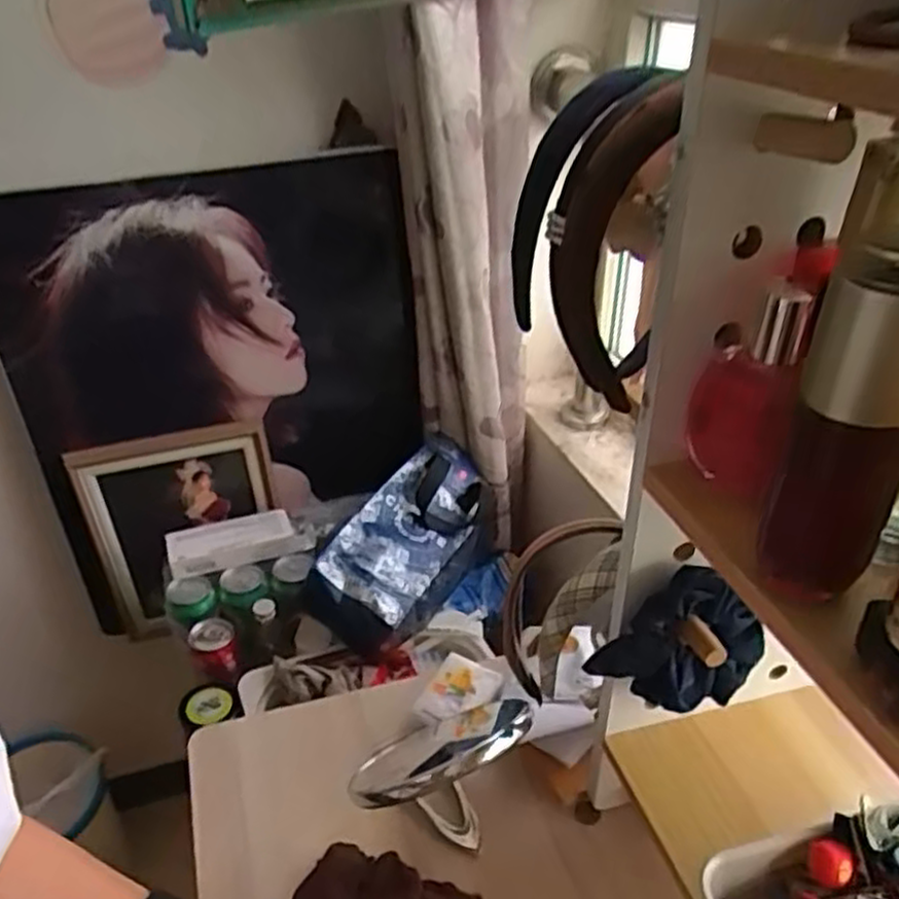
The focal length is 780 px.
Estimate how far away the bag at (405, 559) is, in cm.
98.6
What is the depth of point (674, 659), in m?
0.466
